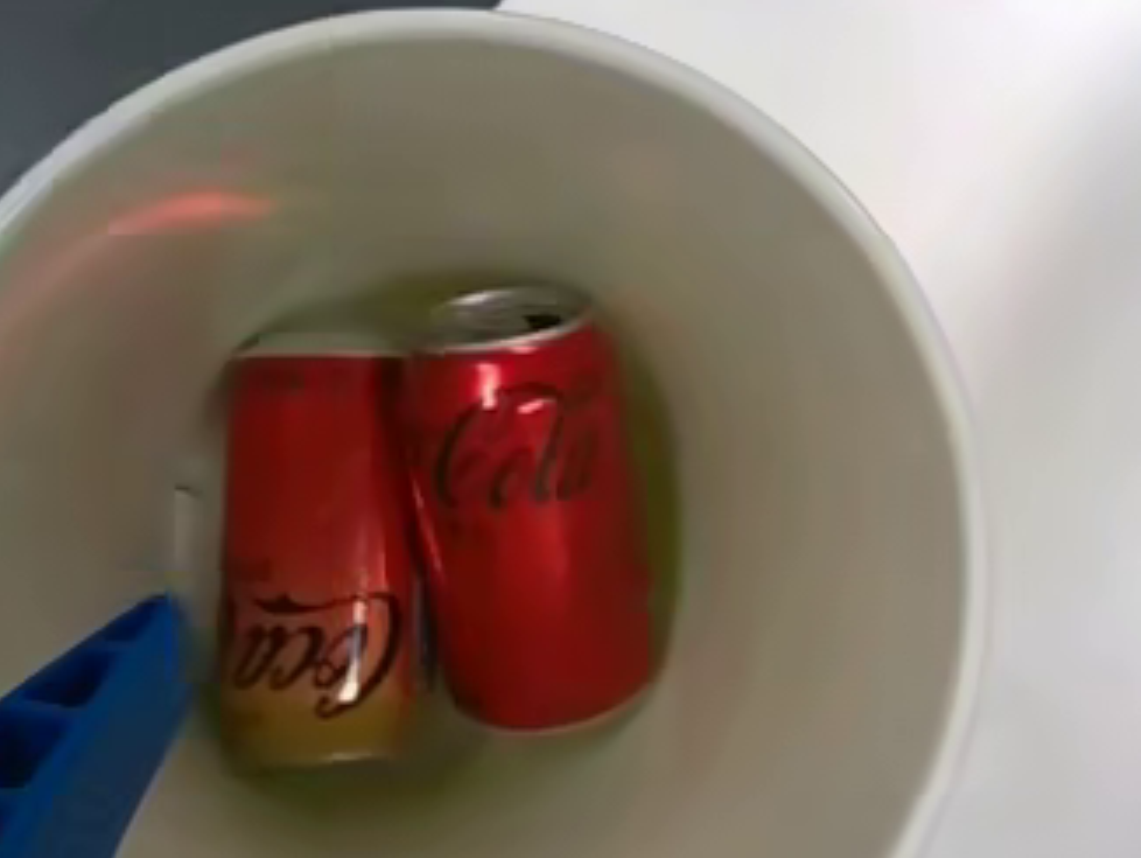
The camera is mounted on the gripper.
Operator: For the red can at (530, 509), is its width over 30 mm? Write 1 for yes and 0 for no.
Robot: 1
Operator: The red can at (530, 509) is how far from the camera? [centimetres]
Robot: about 36.5 cm
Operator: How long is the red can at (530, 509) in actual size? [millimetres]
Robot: about 119 mm
